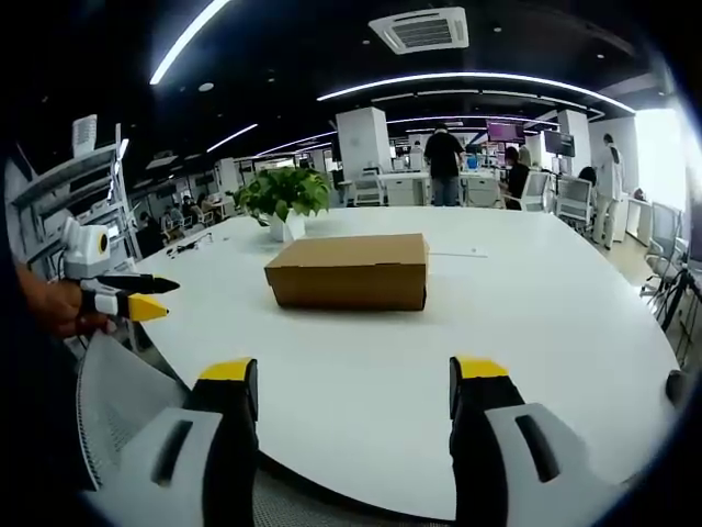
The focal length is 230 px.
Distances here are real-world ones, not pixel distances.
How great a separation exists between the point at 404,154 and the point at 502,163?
12.049ft

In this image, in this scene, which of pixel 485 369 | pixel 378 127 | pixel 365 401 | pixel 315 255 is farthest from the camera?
pixel 378 127

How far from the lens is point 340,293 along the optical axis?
411mm

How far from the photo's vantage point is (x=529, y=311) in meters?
0.313

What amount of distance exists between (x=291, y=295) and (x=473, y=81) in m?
5.247

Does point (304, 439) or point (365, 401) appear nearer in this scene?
point (304, 439)

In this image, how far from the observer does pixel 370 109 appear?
15.906ft

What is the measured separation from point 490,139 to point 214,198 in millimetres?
6506

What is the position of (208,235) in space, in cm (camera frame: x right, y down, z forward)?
(-85.4, -14.4, 119.1)

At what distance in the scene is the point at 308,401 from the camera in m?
0.245

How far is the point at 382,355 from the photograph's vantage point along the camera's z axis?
1.007 ft

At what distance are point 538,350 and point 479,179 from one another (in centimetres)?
302.3

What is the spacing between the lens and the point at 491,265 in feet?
1.598

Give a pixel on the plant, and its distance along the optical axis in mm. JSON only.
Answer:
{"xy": [283, 200], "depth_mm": 778}

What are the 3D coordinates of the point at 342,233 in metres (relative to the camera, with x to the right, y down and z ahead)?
(-0.034, -0.101, 0.886)

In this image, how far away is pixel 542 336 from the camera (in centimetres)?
25.2

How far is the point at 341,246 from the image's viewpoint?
475 millimetres
